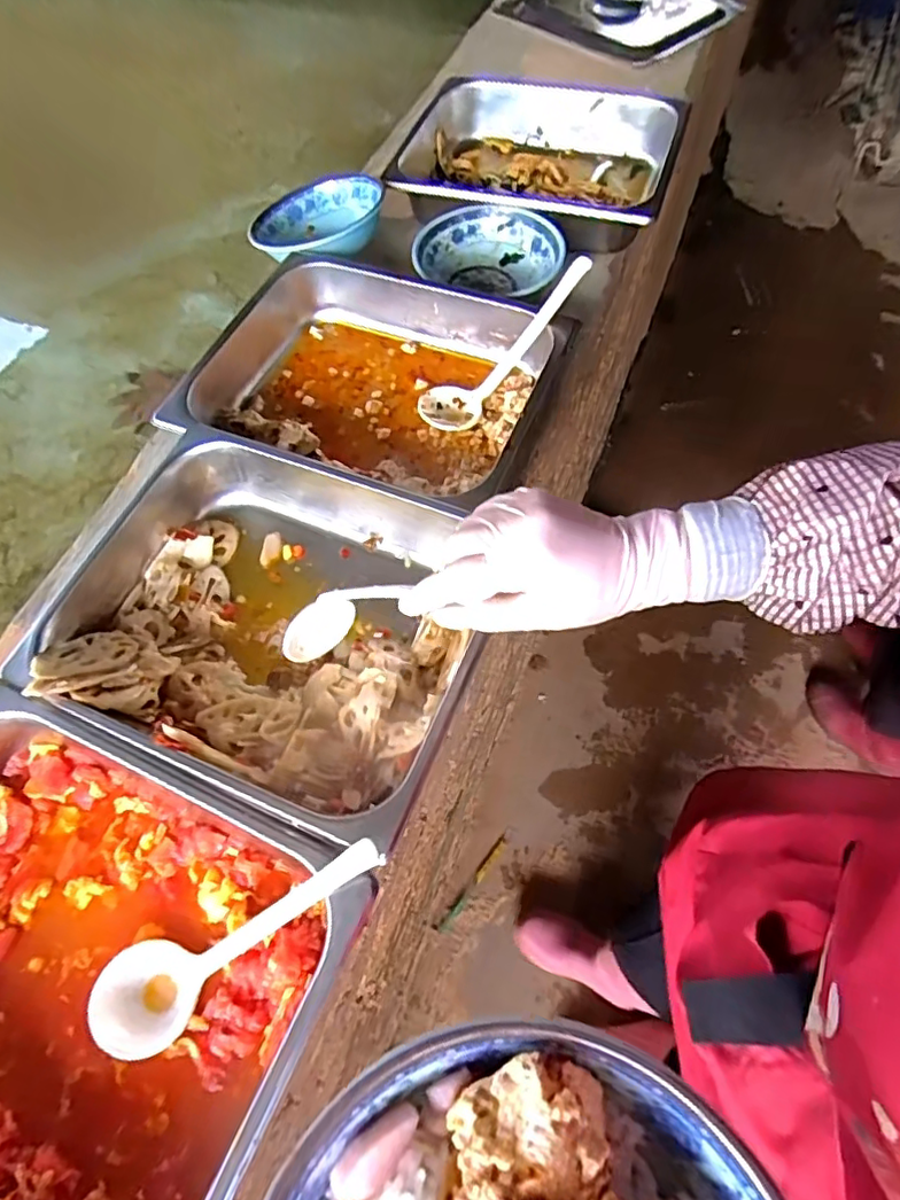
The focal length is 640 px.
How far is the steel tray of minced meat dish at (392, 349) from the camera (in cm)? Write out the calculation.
Edges: (167, 395), (543, 395)
Actual size ≈ 36.9 cm
Apparent size = 543 - 167 = 376 px
Depth = focal length × actual size / apparent size = 640 × 36.9 / 376 = 62.8 cm
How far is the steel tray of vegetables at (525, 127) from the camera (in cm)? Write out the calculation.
Edges: (412, 127), (671, 165)
Actual size ≈ 33.0 cm
Apparent size = √((671 - 412)² + (165 - 127)²) = 262 px
Depth = focal length × actual size / apparent size = 640 × 33.0 / 262 = 80.6 cm
